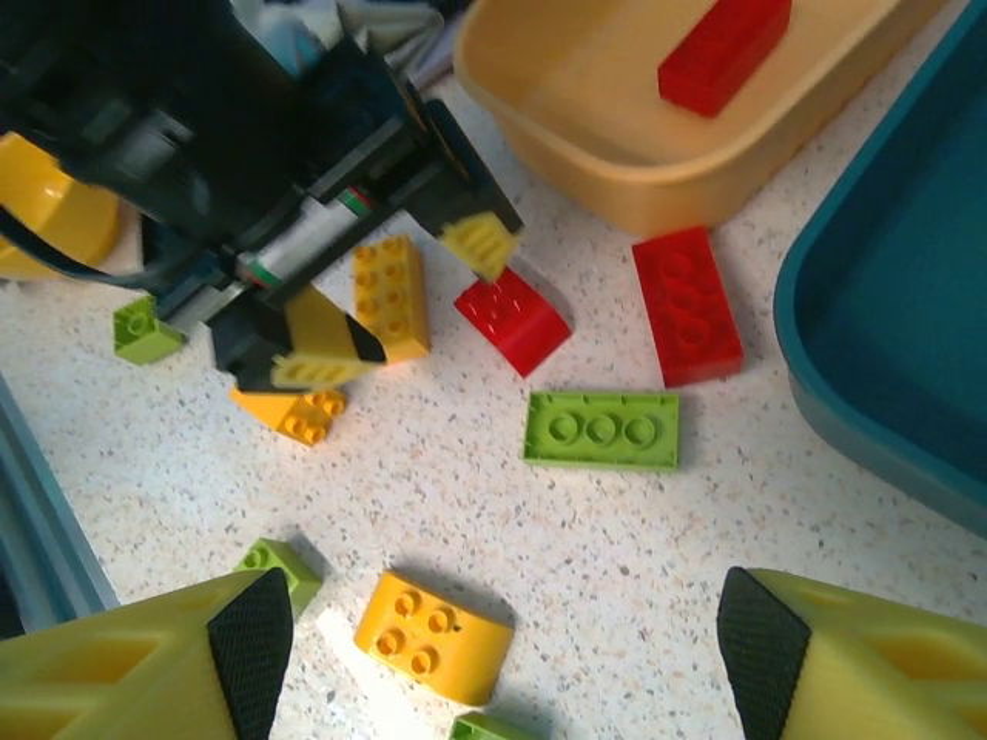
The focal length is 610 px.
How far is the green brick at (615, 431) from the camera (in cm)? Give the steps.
Physical size ≈ 6.3 cm
Endpoints: (527, 430), (678, 432)
Size in pixels = sqrt((678 - 527)^2 + (432 - 430)^2) = 151 px
Depth = focal length * physical size / size in pixels = 610 * 6.3 / 151 = 25.5 cm
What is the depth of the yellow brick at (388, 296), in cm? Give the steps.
Physical size ≈ 6.5 cm
Endpoints: (383, 240), (396, 363)
Size in pixels = sqrt((396 - 383)^2 + (363 - 240)^2) = 124 px
Depth = focal length * physical size / size in pixels = 610 * 6.5 / 124 = 32.0 cm
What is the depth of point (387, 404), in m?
0.30
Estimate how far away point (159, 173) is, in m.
0.14
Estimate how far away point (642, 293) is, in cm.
28.2
